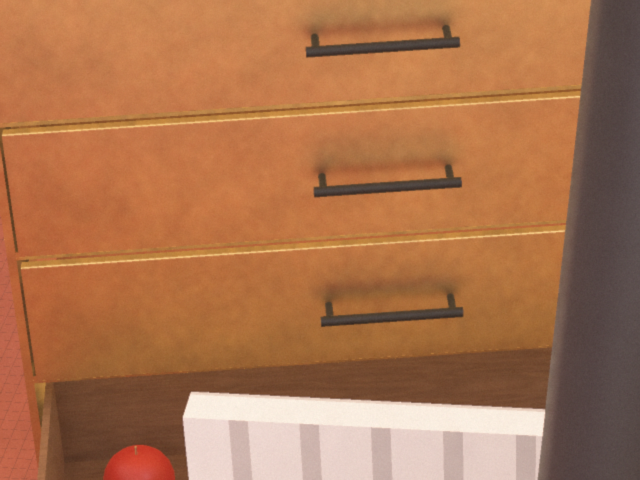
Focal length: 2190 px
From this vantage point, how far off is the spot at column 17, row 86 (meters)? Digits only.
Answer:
2.14
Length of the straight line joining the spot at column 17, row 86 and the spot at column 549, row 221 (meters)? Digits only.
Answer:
0.57
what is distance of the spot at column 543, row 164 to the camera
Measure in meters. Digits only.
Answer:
2.22
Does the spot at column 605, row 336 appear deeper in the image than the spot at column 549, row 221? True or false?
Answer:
False
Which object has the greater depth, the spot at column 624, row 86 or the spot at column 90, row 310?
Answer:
spot at column 90, row 310
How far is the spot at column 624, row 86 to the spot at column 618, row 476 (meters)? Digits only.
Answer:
0.14
